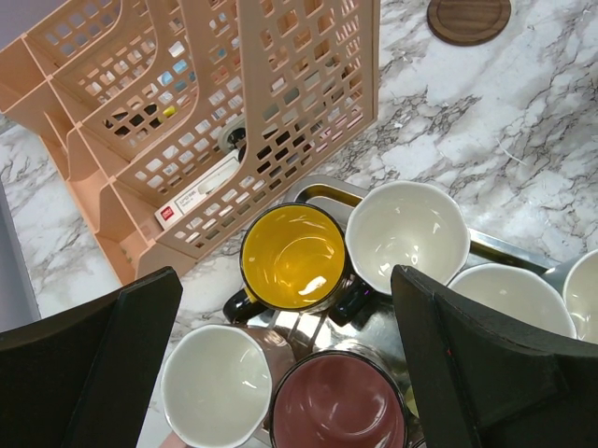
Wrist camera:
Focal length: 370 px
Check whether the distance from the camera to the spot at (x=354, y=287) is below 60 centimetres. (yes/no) yes
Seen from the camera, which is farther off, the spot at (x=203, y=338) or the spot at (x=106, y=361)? the spot at (x=203, y=338)
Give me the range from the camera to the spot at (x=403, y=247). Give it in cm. 29.3 centimetres
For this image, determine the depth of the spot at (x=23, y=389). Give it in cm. 6.6 centimetres
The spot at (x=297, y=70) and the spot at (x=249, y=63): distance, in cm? 4.6 centimetres
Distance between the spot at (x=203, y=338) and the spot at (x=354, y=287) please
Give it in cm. 11.9 centimetres
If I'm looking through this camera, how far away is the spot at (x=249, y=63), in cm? 23.0 centimetres
